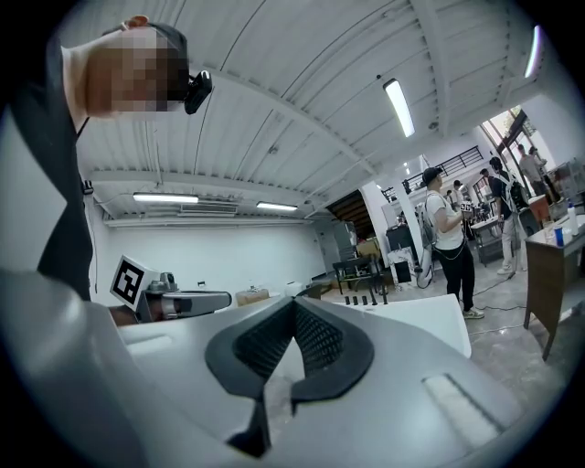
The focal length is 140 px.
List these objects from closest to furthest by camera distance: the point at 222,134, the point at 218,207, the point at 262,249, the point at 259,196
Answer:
the point at 222,134 → the point at 218,207 → the point at 259,196 → the point at 262,249

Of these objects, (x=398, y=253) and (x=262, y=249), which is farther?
(x=262, y=249)

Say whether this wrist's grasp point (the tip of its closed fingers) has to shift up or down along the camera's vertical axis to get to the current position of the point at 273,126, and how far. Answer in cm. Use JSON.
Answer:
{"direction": "up", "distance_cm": 141.8}

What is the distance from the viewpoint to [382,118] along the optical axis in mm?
1629

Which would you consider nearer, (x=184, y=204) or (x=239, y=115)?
(x=239, y=115)

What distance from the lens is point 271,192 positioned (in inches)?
114.92

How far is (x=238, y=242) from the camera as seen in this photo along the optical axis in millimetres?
3649

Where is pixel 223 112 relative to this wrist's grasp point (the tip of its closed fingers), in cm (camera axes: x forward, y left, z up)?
(108.5, 81.8, 137.9)

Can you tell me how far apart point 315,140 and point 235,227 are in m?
3.01

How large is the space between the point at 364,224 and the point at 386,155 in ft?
8.28

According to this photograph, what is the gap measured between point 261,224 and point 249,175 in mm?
2006

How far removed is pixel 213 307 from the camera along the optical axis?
0.16 m

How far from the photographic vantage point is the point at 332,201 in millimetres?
3982

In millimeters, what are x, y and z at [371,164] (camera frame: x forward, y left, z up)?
(2962, -1852, 1569)

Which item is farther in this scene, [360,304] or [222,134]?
[222,134]

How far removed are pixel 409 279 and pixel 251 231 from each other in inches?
159.77

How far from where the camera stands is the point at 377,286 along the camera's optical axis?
2.72 metres

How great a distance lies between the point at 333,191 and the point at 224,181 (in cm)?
290.4

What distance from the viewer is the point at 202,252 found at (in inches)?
117.92

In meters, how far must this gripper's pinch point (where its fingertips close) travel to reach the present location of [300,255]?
4.84

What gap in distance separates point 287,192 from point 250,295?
249.4cm

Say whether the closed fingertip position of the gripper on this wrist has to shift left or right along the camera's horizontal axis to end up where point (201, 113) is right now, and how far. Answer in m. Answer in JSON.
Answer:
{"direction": "left", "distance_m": 1.050}

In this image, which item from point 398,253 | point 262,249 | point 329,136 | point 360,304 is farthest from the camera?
point 262,249

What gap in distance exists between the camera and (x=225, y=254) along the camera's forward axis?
3.34 meters

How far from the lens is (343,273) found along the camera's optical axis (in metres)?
3.74

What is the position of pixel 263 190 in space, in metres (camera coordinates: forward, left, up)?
(2.806, 0.674, 0.810)

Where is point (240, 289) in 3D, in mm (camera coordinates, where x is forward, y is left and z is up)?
(3305, 1435, -1577)
